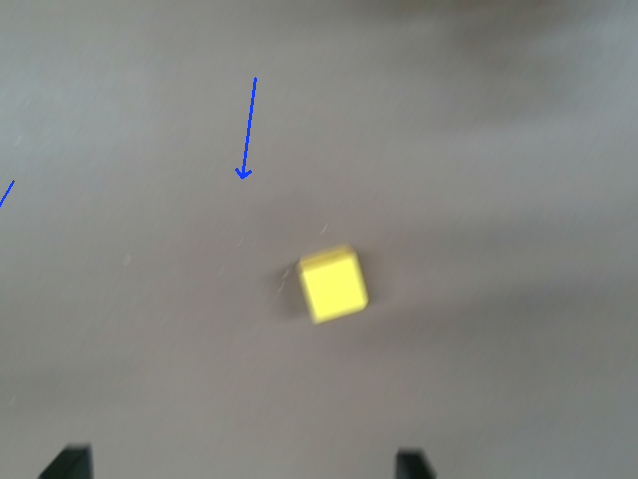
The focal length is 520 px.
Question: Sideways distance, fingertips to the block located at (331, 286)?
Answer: right: 5.7 centimeters

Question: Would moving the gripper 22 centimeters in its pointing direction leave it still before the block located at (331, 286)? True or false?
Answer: true

